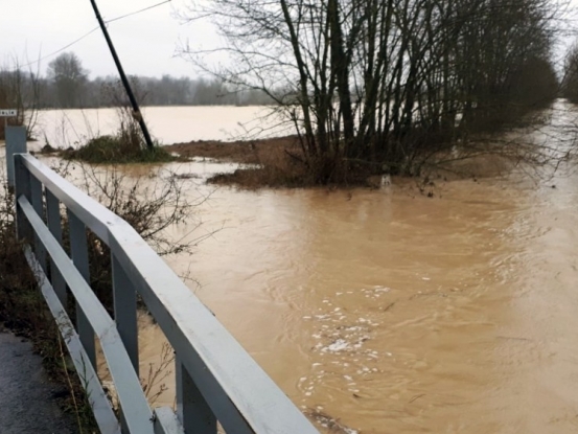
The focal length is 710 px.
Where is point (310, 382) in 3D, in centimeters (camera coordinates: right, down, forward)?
(16, 121, 520)

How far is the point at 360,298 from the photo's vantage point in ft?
24.3

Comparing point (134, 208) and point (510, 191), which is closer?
point (134, 208)

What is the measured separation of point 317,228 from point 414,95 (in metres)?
6.00

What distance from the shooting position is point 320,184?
1581cm

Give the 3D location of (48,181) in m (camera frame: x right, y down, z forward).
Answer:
(-1.33, -0.20, 3.93)

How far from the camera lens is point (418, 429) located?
4.48m

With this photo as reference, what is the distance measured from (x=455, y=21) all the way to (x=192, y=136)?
1036 inches

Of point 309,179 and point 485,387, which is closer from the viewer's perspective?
point 485,387

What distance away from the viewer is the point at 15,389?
394 centimetres

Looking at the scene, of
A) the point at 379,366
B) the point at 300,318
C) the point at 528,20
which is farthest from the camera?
the point at 528,20

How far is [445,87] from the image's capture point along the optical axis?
16.4 metres

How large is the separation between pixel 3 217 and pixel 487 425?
15.0 feet

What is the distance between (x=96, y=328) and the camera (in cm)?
267

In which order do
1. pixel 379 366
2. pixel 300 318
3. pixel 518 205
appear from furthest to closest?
pixel 518 205 > pixel 300 318 > pixel 379 366

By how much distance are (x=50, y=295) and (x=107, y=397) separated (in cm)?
159

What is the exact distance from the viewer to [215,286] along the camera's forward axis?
797 cm

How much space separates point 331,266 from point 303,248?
121cm

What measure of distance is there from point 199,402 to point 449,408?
350 centimetres

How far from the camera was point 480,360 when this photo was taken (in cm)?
563

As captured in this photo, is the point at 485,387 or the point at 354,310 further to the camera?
the point at 354,310

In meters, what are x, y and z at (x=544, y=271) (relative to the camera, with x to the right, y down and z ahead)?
(3.10, 0.66, 8.60)

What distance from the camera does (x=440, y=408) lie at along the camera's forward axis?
15.6 feet
